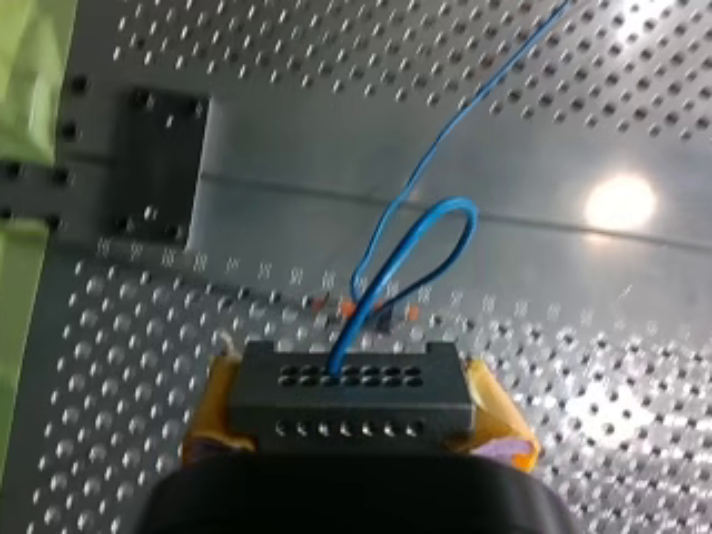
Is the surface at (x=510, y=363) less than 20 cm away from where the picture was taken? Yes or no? no
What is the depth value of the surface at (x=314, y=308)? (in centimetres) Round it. 41 cm
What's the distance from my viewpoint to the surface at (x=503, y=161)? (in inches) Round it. 17 in
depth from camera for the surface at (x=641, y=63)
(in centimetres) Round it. 44 cm
